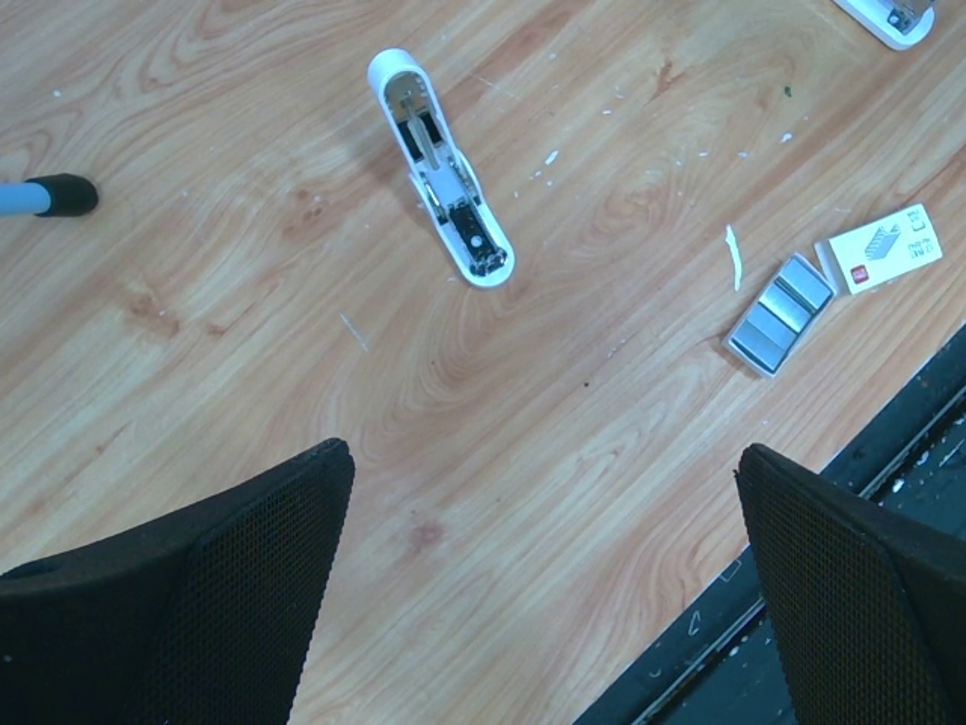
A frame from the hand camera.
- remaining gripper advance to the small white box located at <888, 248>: 0.177 m
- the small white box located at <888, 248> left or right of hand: Right
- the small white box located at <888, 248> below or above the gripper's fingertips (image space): Above
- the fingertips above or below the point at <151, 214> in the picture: Below
